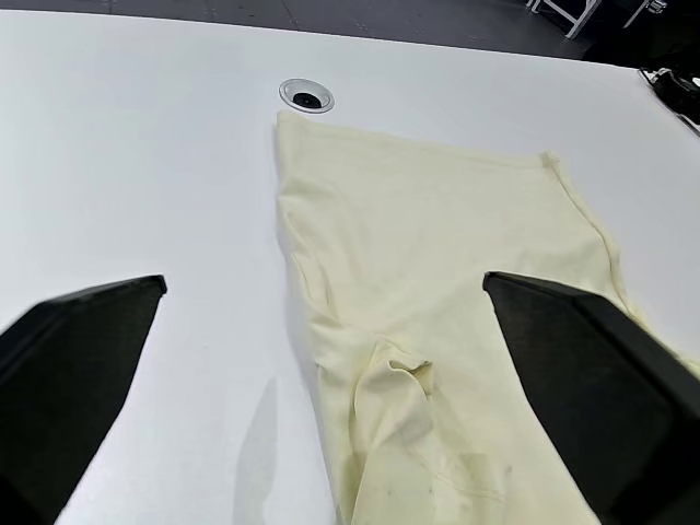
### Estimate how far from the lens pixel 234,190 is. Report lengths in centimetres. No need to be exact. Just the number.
28

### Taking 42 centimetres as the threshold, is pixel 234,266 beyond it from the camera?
No

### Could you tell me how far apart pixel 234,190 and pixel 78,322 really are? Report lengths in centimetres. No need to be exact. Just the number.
23

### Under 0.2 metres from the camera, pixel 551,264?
No

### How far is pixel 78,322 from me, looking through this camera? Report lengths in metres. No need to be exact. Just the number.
0.07

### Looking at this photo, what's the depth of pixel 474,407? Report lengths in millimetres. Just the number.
217

